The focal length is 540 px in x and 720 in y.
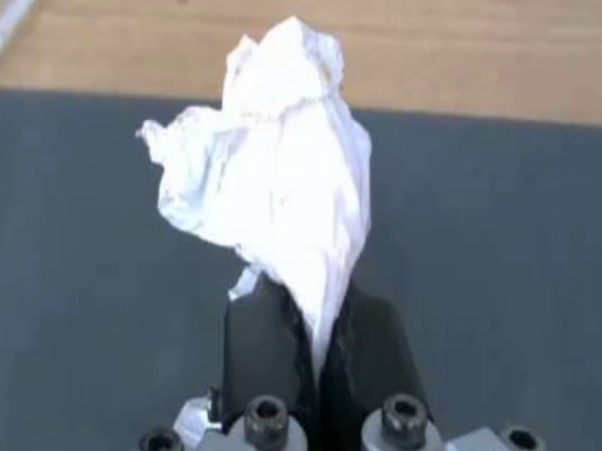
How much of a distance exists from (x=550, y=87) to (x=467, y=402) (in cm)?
11.4

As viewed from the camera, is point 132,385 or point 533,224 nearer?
point 132,385

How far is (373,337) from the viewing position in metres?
0.110

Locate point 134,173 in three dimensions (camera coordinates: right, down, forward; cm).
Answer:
(-5.2, -1.2, 16.5)

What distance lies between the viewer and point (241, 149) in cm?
11.8

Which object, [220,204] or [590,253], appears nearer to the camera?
[220,204]

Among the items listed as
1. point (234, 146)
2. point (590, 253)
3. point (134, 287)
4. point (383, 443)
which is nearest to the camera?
point (383, 443)

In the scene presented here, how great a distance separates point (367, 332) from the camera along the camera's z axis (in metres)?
0.111

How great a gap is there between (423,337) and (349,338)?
53mm

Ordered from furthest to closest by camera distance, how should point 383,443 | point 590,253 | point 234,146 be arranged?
point 590,253, point 234,146, point 383,443

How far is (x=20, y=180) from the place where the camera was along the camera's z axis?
157 mm

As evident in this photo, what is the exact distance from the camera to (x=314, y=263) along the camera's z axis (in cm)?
11.4

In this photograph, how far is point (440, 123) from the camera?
196 mm

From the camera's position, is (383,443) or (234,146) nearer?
(383,443)

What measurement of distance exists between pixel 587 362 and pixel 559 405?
0.050 ft

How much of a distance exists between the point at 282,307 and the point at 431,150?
0.094 m

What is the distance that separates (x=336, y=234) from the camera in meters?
0.116

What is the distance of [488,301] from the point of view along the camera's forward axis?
164 mm

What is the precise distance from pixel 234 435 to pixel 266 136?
50 millimetres

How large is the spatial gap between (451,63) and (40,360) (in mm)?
170

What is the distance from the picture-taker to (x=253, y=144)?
0.118 meters

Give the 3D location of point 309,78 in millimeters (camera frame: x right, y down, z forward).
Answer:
(1, -23, 117)

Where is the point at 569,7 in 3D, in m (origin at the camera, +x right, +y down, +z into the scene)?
(0.112, -0.068, 0.241)
